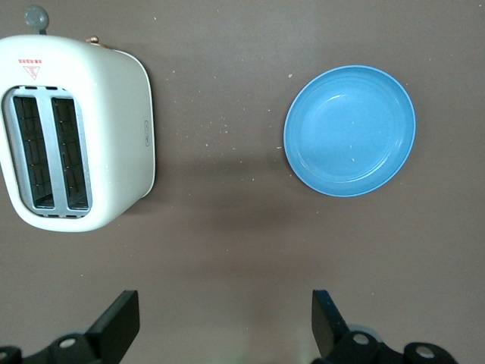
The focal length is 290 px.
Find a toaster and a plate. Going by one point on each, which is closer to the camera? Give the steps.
Toaster: pixel (78, 147), depth ≈ 35.4 cm
Plate: pixel (349, 133), depth ≈ 46.3 cm
Comparison: 35.4 < 46.3
Answer: toaster
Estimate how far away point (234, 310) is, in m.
0.575
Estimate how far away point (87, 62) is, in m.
0.303
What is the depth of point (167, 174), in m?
0.499
